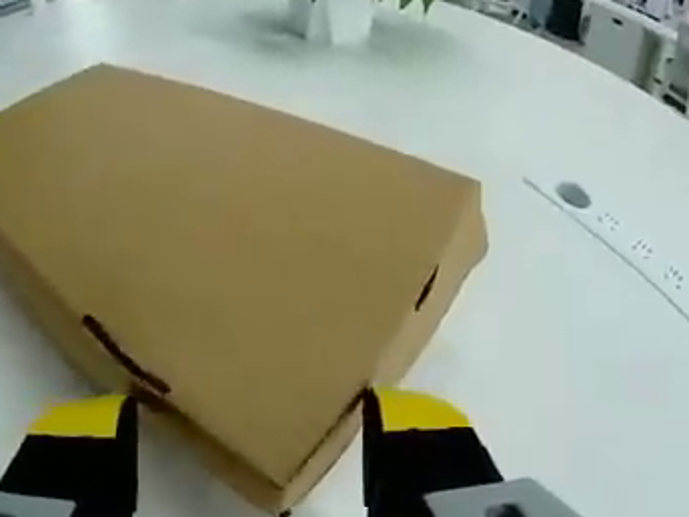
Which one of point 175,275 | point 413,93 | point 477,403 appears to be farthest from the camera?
point 413,93

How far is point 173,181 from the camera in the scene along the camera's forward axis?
166mm

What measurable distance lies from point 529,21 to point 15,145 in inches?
192.58

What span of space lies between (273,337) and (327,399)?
0.081 ft

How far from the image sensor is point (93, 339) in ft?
0.38

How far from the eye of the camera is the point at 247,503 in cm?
16.2

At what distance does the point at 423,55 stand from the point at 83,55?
567 millimetres

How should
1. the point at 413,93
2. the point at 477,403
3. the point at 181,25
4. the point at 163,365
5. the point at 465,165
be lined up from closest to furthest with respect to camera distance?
the point at 163,365 < the point at 477,403 < the point at 465,165 < the point at 413,93 < the point at 181,25

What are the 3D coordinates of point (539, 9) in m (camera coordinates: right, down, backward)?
(2.316, -2.555, -3.696)

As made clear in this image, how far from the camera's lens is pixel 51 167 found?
0.17 metres

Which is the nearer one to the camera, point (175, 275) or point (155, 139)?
point (175, 275)

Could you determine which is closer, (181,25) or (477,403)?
(477,403)

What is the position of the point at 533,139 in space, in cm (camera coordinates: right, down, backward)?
(21.8, -12.3, -42.8)

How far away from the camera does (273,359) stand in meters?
0.11

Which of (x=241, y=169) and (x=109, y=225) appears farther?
(x=241, y=169)

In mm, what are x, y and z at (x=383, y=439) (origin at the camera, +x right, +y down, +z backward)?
(10, 40, -89)

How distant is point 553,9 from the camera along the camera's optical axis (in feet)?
12.12

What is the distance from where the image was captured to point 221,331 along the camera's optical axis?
11.9cm

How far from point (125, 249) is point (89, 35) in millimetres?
788

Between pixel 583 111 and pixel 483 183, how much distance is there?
12.31 inches

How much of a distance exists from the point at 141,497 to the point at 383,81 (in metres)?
0.50

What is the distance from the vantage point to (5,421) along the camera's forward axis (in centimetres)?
15.7

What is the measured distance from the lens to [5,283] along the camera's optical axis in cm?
21.9
